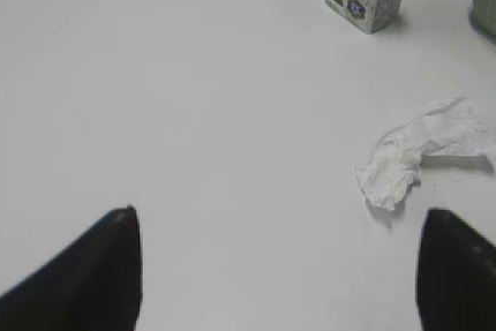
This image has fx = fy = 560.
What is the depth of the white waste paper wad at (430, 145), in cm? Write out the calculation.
Physical size ≈ 10.6 cm
Edges: (360, 185), (477, 120)
Size in the image = sqrt((477 - 360)^2 + (185 - 120)^2) = 134 px
Distance from the camera = focal length * physical size / size in the image = 560 * 10.6 / 134 = 44.3 cm
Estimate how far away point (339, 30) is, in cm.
53.7
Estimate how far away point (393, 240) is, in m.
0.39
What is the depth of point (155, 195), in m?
0.41
